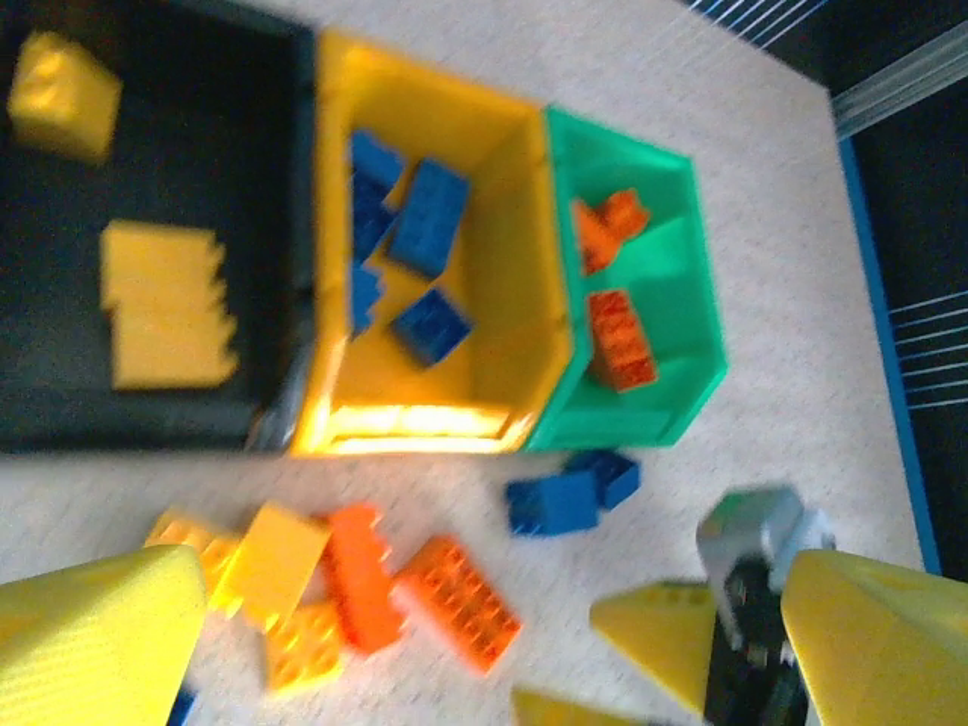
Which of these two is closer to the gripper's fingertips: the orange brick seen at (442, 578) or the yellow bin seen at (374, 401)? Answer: the yellow bin
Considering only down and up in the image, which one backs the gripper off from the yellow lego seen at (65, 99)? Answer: down
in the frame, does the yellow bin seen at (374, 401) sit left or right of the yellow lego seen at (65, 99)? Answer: right
